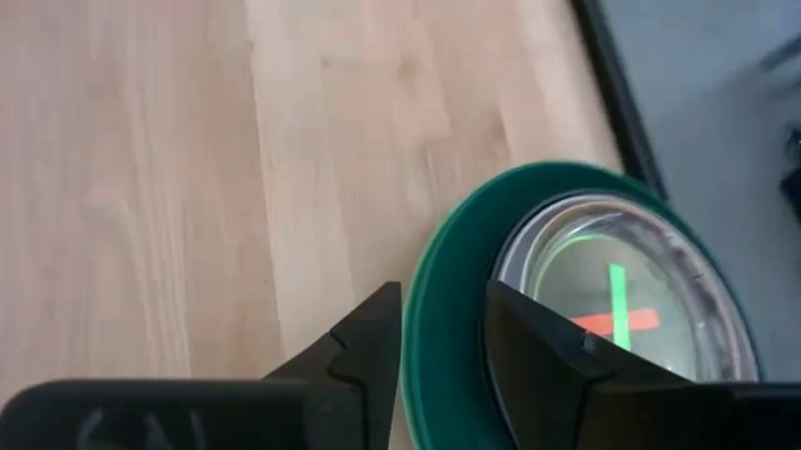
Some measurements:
TCP to the green plate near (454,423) along tool axis - 5.0 centimeters
side shift to align with the green plate - right 1.4 centimeters
